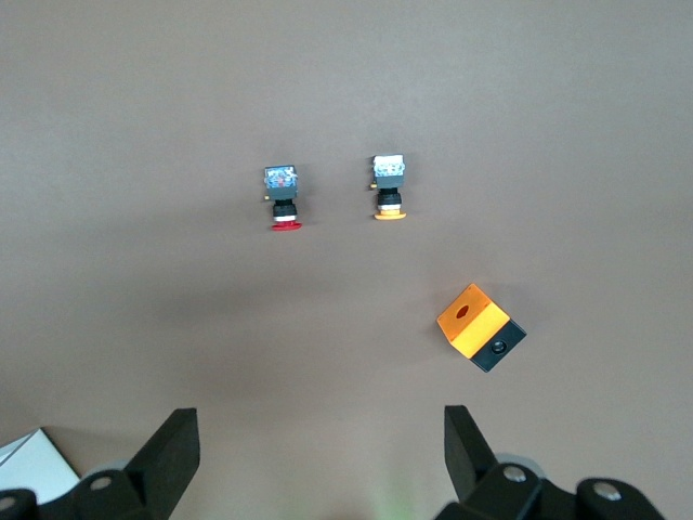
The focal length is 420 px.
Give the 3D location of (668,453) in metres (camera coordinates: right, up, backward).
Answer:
(0.502, -0.301, -0.653)

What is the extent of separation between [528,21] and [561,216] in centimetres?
23.8

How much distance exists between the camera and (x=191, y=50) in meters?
0.47

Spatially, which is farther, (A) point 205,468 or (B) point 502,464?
(A) point 205,468

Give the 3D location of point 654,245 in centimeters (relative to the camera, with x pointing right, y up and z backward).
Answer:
(41.1, 2.2, -55.8)

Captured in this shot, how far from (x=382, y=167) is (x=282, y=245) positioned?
162 mm

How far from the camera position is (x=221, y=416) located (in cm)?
60.7

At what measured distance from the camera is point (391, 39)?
47.9cm

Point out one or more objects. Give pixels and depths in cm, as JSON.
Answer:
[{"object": "red button", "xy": [284, 198], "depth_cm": 50.3}]

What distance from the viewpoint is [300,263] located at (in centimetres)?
54.9

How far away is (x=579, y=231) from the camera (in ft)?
1.80

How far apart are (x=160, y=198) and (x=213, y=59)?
0.18m

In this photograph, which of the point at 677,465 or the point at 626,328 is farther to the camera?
the point at 677,465

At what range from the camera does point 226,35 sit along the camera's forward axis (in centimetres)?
47.2

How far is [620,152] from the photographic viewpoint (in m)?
0.52

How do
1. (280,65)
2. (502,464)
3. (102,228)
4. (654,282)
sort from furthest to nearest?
(654,282) > (102,228) > (280,65) > (502,464)

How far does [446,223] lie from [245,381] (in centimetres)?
35.4

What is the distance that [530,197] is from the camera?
535 mm
